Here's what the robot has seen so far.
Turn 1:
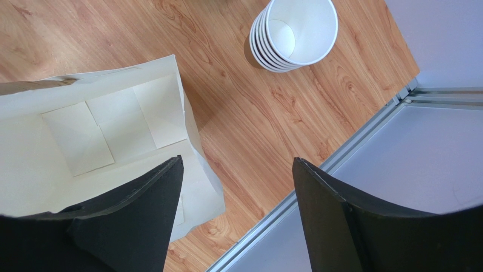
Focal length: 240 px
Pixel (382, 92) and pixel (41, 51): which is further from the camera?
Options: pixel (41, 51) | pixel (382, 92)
pixel (382, 92)
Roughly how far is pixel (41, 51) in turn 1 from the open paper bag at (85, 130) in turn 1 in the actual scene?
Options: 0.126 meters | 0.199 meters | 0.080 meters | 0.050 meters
0.126 meters
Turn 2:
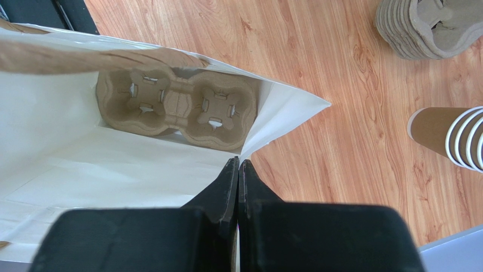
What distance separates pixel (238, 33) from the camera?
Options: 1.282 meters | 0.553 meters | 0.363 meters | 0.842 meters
0.363 meters
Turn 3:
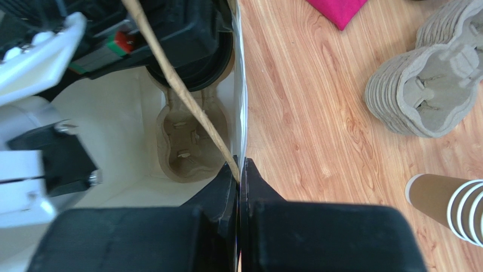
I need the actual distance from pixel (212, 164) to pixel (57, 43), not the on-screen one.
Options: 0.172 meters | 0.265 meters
0.265 meters
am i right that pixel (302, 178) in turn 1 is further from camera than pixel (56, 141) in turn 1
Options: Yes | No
No
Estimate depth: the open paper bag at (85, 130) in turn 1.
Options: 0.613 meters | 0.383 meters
0.383 meters
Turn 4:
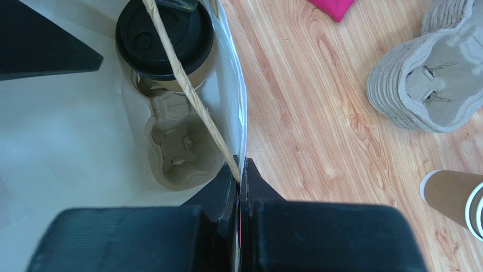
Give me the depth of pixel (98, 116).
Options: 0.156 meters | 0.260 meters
0.260 meters
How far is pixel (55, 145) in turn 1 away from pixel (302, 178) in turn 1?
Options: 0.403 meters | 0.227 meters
0.403 meters
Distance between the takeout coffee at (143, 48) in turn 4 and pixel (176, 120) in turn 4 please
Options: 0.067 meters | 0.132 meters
0.132 meters
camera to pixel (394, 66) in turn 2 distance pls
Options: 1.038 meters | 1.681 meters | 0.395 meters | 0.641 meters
0.395 meters
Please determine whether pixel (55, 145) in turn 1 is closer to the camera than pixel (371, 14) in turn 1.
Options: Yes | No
Yes
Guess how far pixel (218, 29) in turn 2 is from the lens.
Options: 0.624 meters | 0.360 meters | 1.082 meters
0.360 meters
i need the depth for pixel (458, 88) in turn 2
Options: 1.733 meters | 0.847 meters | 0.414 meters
0.414 meters
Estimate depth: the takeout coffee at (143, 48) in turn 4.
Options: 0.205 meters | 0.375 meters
0.205 meters
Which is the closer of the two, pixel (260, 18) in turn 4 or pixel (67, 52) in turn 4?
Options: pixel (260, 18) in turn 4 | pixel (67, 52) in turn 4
pixel (67, 52) in turn 4
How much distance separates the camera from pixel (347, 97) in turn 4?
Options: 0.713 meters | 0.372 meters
0.372 meters
